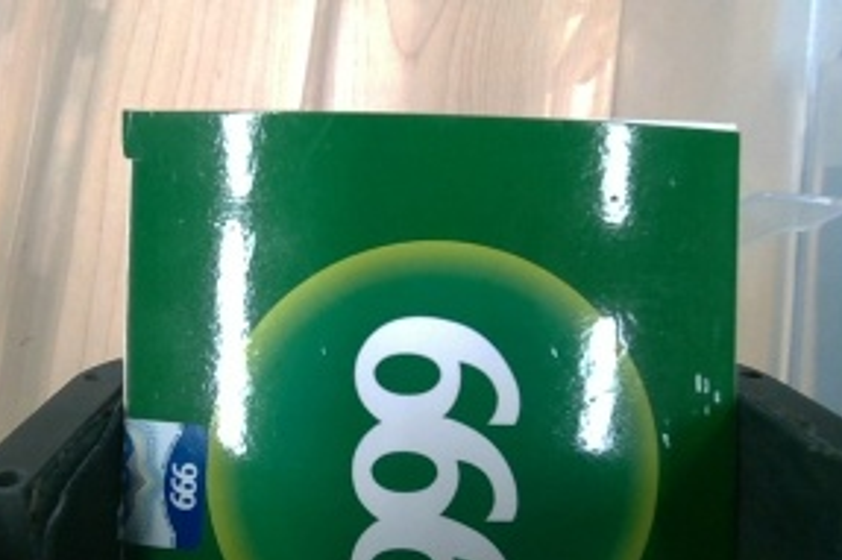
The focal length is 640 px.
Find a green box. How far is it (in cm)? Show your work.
Location: (429, 426)
Edge pixels: (126, 407), (730, 416)
Apparent size = sqrt((730 - 126)**2 + (416 - 407)**2) = 604 px
True size ~ 7.3 cm
Depth = focal length * true size / apparent size = 640 * 7.3 / 604 = 7.7 cm
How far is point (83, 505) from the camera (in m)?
0.071
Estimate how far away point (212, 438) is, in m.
0.076
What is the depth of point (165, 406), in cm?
7.7
